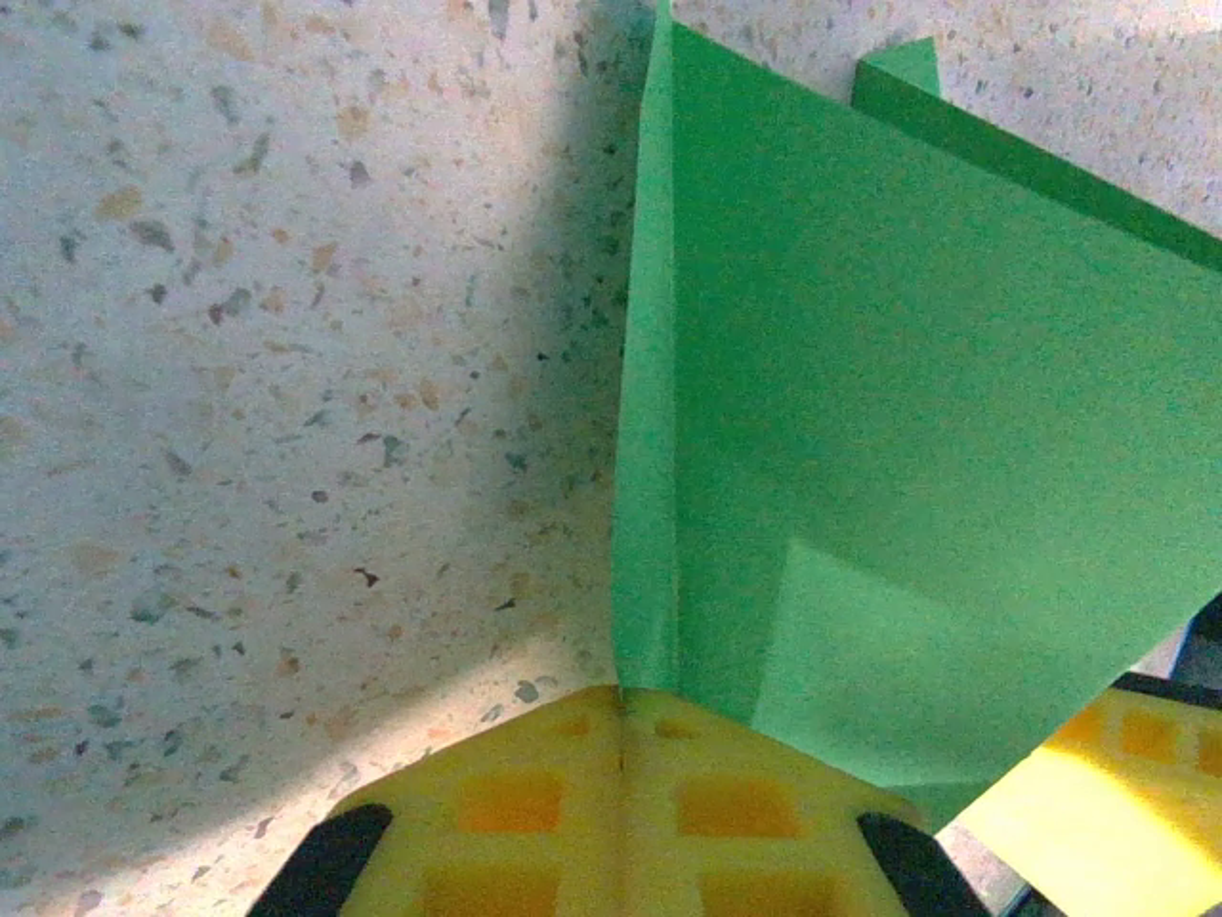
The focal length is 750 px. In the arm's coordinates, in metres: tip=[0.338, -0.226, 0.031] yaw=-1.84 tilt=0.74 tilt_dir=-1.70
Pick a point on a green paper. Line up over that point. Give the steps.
Green paper: at (919, 472)
Going straight down, the gripper lands at: (530, 658)
Offset right in the picture ≈ 0.032 m
Offset up in the picture ≈ 0.032 m
Picture right, in the arm's axes = (cos(yaw), sin(yaw)) = (cos(-1.84), sin(-1.84)) = (-0.266, -0.964)
Picture up, in the arm's axes = (-sin(yaw), cos(yaw)) = (0.964, -0.266)
Move = offset right × picture right + offset up × picture up = 0.032 × (-0.266, -0.964) + 0.032 × (0.964, -0.266) = (0.022, -0.039) m
New position = tip + move = (0.338, -0.226) + (0.022, -0.039) = (0.360, -0.265) m
Distance to move = √(0.022² + (-0.039)²) = 0.045 m
Already lined up (within 0.02 m)? 0.045 ≥ 0.02, so no
